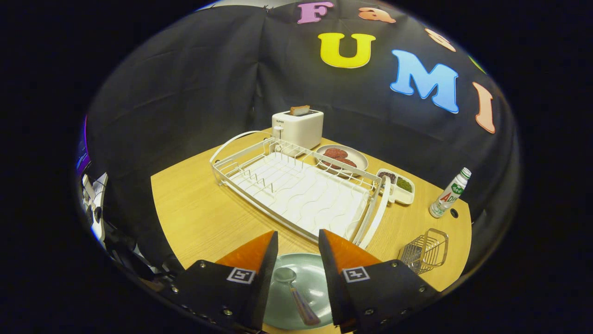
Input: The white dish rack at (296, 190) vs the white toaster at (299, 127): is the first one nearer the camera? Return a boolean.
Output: True
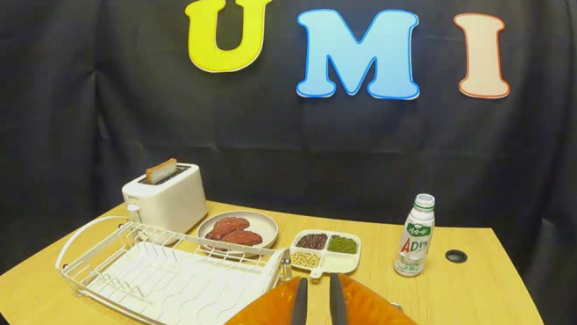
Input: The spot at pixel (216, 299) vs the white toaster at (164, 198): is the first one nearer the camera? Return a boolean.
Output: True
